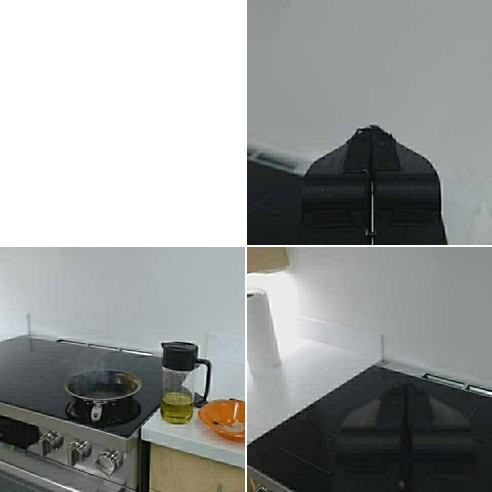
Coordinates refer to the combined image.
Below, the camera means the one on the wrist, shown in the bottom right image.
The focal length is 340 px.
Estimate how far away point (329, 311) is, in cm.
109.8
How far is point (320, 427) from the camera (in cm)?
80.1
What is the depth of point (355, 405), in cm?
87.3
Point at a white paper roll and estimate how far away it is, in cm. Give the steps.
Position in the image: (260, 331)
Endpoints: (262, 290), (262, 369)
Apparent span = 369 − 290 = 79 px
Actual span ≈ 23.4 cm
Distance = focal length × actual span ÷ apparent span = 340 × 23.4 ÷ 79 = 100.7 cm
